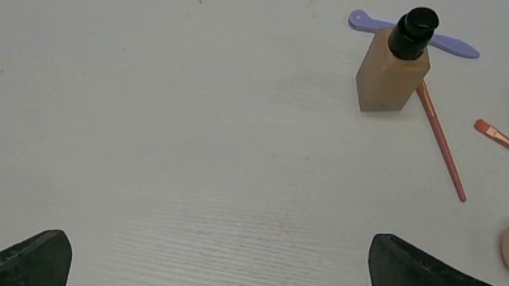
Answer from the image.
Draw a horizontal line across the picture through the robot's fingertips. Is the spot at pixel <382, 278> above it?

No.

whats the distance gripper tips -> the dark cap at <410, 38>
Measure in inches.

8.3 in.

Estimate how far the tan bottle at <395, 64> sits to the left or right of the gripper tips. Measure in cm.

10.4 cm right.

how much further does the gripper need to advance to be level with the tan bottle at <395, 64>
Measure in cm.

17.9 cm.

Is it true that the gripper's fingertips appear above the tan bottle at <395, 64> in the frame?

No.

